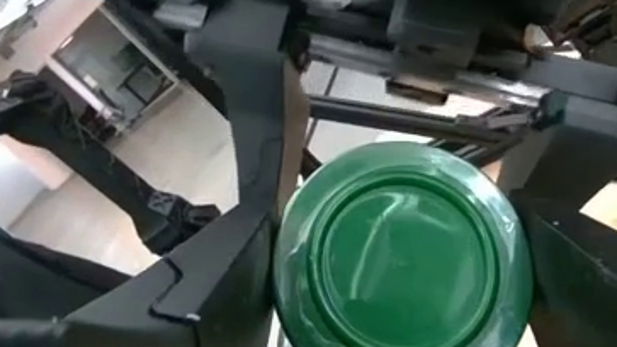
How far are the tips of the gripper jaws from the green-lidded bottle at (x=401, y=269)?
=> 0.020 m
